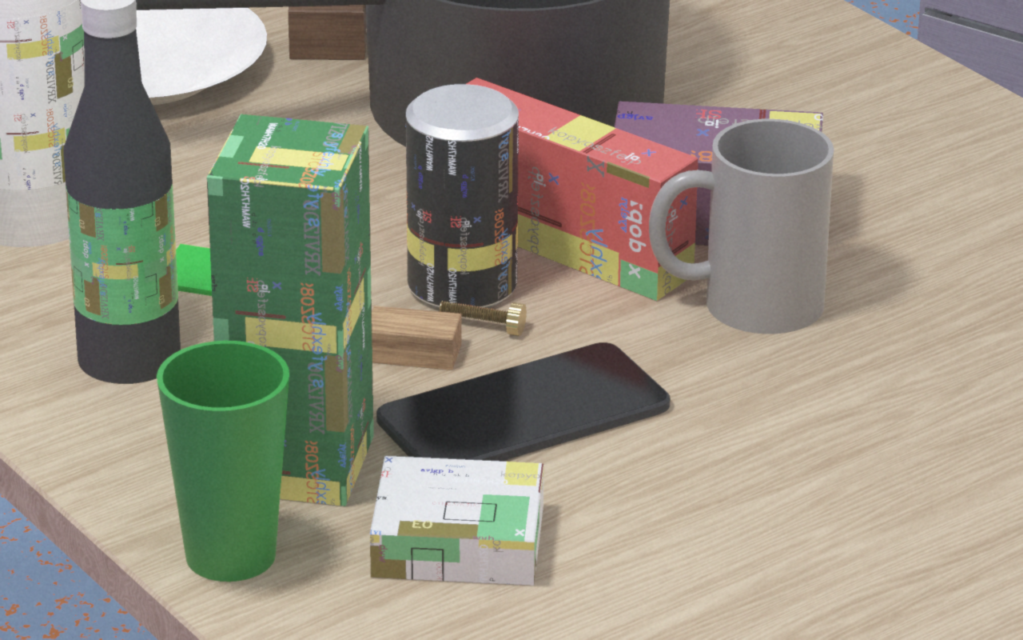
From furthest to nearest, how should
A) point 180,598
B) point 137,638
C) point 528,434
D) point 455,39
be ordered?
point 137,638 → point 455,39 → point 528,434 → point 180,598

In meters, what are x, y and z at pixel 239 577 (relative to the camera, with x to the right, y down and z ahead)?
(-0.143, 0.135, 1.847)

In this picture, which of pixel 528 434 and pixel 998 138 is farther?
pixel 998 138

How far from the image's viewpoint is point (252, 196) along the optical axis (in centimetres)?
181.8

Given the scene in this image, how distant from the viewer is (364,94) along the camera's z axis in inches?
91.50

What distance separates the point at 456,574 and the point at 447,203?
28.2 cm

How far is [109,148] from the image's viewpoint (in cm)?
194.0

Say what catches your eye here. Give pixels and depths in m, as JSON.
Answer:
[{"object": "phone", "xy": [525, 406], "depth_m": 1.981}, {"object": "can", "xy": [462, 195], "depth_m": 2.040}]

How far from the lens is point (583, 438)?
196.9 cm

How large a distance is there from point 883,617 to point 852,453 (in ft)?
0.509

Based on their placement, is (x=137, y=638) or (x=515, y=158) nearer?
(x=515, y=158)

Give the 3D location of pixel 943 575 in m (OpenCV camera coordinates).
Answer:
(0.229, 0.135, 1.857)

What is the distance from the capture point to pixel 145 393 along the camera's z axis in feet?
6.582

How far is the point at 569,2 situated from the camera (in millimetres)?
2376

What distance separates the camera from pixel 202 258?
6.987 ft

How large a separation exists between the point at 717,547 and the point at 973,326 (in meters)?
0.282

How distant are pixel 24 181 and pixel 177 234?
102 mm

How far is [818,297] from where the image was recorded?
2.071m
